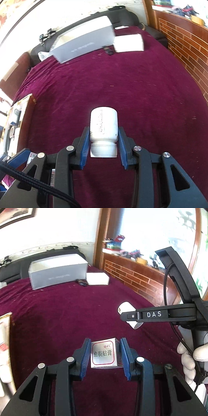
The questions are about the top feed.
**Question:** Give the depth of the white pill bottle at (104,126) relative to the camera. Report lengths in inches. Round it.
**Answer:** Somewhere near 4in.

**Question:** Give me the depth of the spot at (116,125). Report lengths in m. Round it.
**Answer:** Approximately 0.11m.

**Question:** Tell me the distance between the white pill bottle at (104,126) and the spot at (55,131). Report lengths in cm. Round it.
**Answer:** roughly 18cm

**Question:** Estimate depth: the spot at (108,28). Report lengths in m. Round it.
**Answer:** Close to 0.28m.

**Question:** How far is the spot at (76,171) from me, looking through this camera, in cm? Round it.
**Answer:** Roughly 15cm from the viewpoint.

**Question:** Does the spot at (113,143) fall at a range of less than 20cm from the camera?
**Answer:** Yes.

